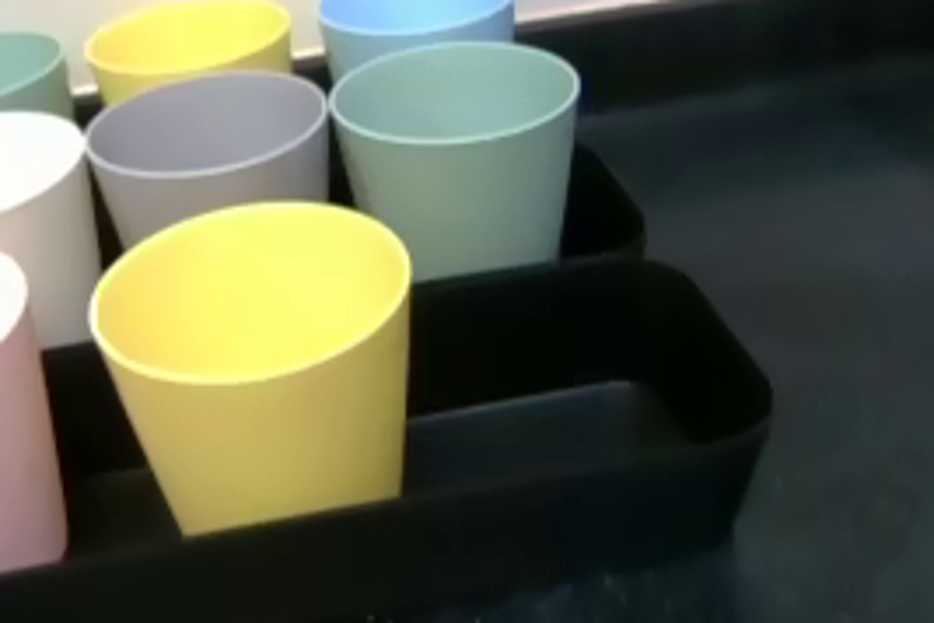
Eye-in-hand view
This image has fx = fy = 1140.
* **the yellow cup at 250,306 width across (cm):** 6.8
* **measured distance the yellow cup at 250,306 to the black tray at 592,397 (cm):** 11.7
